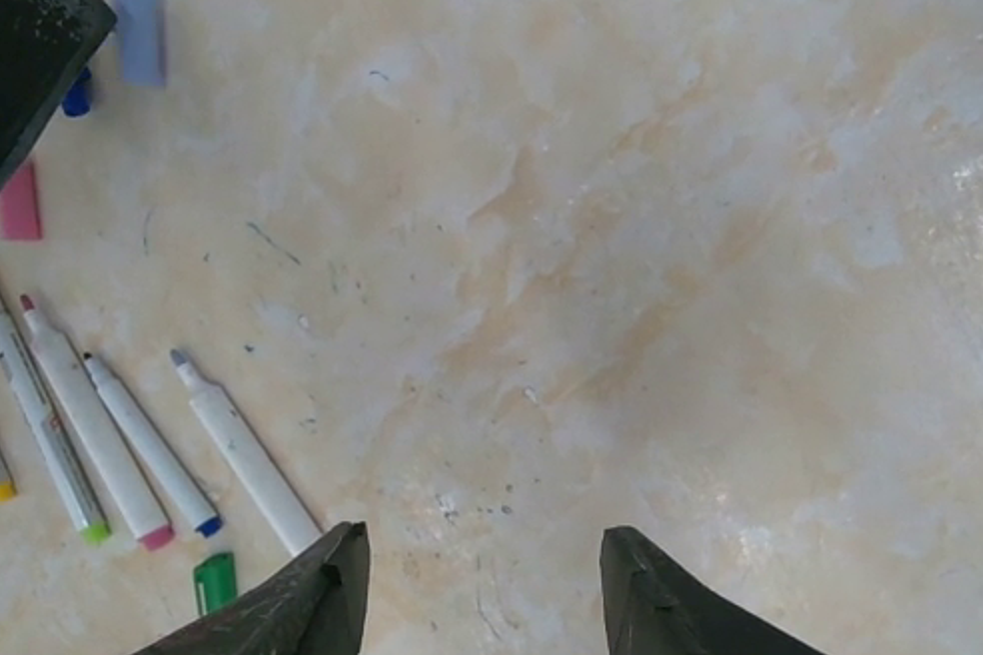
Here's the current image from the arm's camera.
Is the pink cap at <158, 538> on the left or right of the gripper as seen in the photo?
Left

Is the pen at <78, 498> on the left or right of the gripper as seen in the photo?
Left

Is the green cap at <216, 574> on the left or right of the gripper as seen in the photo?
Left

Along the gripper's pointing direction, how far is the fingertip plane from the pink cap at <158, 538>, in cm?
~8.6 cm

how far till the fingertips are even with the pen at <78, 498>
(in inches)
~4.1 in

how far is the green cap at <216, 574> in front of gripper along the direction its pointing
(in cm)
~7.1 cm

